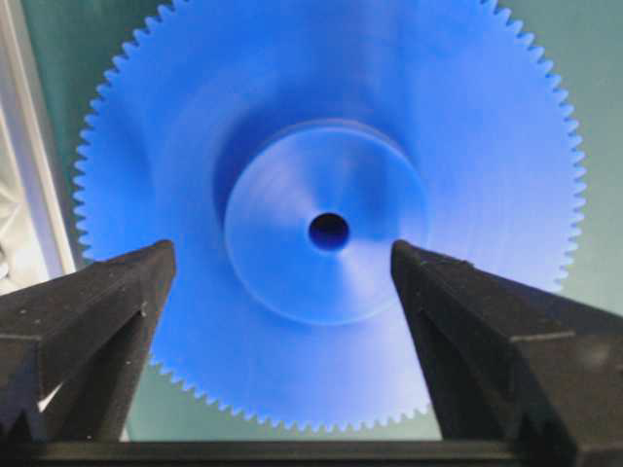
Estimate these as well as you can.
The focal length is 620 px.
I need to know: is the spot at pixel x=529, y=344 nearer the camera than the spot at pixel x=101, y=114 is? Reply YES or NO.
YES
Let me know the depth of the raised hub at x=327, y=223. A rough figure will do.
Approx. 19 cm
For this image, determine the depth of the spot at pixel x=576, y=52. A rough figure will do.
Approx. 19 cm
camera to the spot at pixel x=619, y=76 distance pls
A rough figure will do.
Approx. 19 cm
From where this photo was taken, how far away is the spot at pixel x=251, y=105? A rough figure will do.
Approx. 18 cm
